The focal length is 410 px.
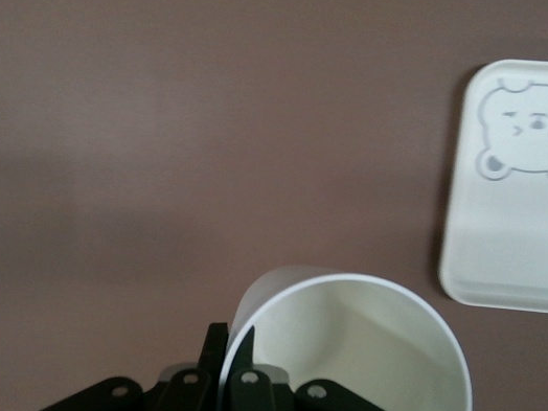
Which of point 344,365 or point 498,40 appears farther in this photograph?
point 498,40

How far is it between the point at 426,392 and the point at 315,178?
0.248 metres

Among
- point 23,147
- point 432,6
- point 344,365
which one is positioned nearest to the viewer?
point 344,365

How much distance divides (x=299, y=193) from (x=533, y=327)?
0.849ft

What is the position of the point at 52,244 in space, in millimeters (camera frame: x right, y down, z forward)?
(-229, 40, 406)

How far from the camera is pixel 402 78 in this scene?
0.370 m

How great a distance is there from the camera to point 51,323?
0.418 meters

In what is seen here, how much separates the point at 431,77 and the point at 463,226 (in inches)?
5.46

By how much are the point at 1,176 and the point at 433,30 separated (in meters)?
0.439

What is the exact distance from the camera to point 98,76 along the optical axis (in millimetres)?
381

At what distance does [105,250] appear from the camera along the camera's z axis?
405mm

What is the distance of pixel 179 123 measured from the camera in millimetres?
384

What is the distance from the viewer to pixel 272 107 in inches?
14.90

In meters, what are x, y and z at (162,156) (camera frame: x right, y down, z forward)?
(-0.108, -0.048, 0.389)

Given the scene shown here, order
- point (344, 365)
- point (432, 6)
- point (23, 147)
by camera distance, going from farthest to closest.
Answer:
point (23, 147), point (432, 6), point (344, 365)

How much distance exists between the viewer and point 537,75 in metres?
0.362

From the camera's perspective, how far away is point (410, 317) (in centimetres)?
17.0

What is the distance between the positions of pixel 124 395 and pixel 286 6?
1.152 feet

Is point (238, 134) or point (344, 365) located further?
point (238, 134)

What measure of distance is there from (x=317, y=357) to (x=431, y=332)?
0.067 metres

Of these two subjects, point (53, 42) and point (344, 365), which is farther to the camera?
point (53, 42)

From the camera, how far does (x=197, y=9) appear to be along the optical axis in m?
0.369

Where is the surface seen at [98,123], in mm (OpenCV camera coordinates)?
(-171, -80, 387)
